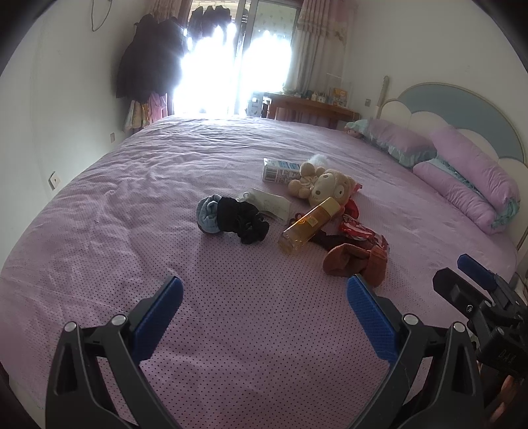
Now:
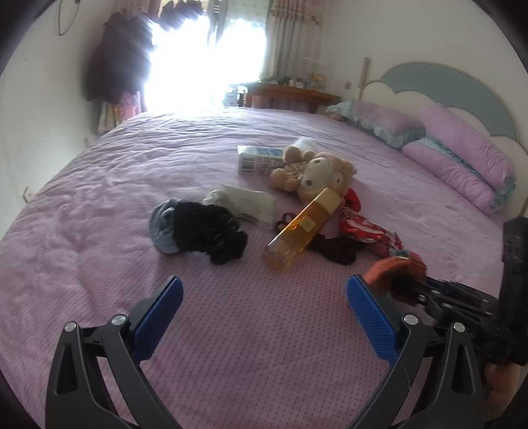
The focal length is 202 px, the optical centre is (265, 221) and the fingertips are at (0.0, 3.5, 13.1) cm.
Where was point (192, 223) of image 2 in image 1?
[230, 213]
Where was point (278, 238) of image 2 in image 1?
[290, 229]
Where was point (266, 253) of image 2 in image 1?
[281, 238]
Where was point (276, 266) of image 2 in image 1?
[287, 249]
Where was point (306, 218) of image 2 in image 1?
[312, 217]
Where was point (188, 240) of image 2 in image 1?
[227, 224]
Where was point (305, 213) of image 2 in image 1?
[312, 213]
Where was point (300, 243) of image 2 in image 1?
[306, 234]
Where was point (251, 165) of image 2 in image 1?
[273, 175]
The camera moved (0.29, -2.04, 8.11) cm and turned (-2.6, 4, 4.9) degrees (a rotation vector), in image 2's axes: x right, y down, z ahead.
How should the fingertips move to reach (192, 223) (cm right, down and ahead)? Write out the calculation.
Match in image 1: (230, 213)
Lens distortion: too large to triangulate
Depth ≈ 17.7 cm
Right of the camera ≈ -6.7 cm
Down from the camera ≈ 0.2 cm
Offset = (right, down, depth) - fingertips = (-6.7, 0.2, 17.7) - (0.0, 3.5, 13.1) = (-6.7, -3.3, 4.6) cm
Between the fingers? no
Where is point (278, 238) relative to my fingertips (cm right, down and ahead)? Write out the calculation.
Match in image 1: (290, 229)
Lens distortion: small
Corrected for the turn = (290, 229) rotated by (2.6, -4, -4.9) degrees = (276, 218)
Disparity in y = 218 - 238 = -20 px
Pixels from centre = 218 - 221 = -3 px
Depth = (focal length * move down - pixels from centre * move ahead) / disparity = (202 * (-2.04) - (-3) * 8.11) / (-20) = (-412.08 - (-24.33)) / (-20) = -387.75 / (-20) = 19.4 cm
Right of the camera = (x - centre x) * depth / focal length = (278 - 265) * 19.4 / 202 = 1.2 cm
Down from the camera = (y - centre y) * depth / focal length = (238 - 221) * 19.4 / 202 = 1.6 cm
Offset = (right, down, depth) - fingertips = (1.2, 1.6, 19.4) - (0.0, 3.5, 13.1) = (1.2, -1.9, 6.3) cm
Between the fingers? no
